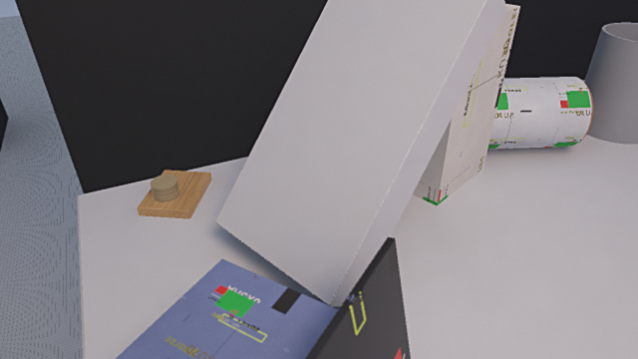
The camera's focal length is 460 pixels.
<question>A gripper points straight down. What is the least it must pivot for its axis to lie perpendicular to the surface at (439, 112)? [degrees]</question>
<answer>90 degrees</answer>
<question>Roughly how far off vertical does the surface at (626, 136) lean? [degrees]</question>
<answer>0 degrees</answer>
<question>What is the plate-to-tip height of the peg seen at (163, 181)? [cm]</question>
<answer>1.4 cm</answer>
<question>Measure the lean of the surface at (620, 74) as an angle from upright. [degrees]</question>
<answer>0 degrees</answer>
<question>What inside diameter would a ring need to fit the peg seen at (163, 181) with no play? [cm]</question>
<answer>2.4 cm</answer>
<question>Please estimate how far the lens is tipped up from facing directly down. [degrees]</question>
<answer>56 degrees</answer>
